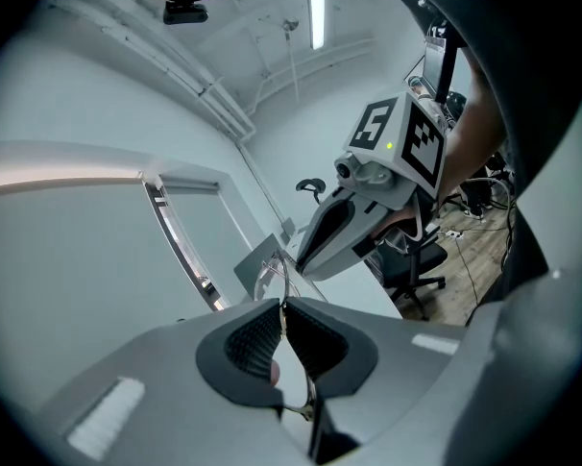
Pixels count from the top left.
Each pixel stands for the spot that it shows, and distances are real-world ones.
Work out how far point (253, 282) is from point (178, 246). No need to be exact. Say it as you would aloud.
Five hundred forty millimetres.
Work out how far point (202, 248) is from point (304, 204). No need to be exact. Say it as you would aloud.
Two thousand one hundred four millimetres.
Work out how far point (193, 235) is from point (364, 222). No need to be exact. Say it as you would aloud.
One thousand ten millimetres.
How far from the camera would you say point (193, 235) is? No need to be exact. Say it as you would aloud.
Eight hundred thirty-nine millimetres.
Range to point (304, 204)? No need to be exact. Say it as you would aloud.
Two thousand six hundred seventy-seven millimetres.
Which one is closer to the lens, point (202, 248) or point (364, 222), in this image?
Point (364, 222).
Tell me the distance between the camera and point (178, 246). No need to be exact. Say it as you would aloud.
Seven hundred eighty-one millimetres.
